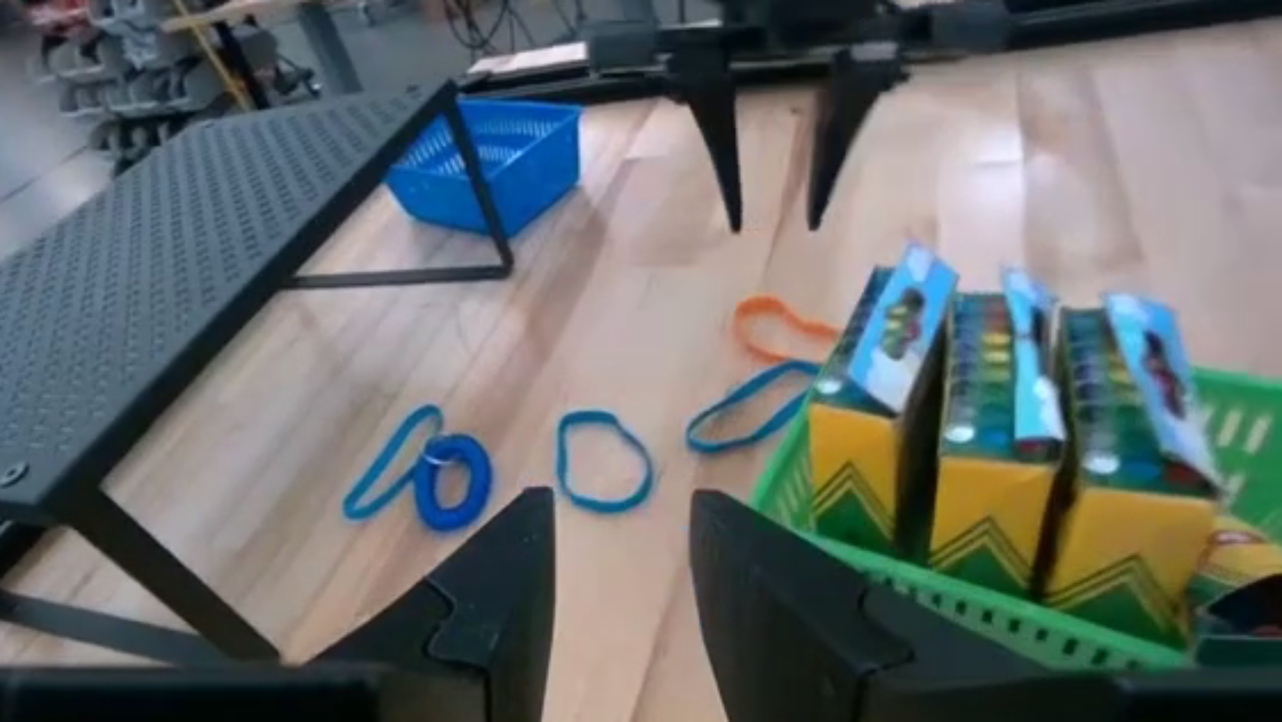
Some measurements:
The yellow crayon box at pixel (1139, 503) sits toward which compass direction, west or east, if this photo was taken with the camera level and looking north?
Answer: East.
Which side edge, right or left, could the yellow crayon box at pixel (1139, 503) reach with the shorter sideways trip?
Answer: Right.
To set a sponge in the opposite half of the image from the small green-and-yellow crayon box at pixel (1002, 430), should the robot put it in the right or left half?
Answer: Left.
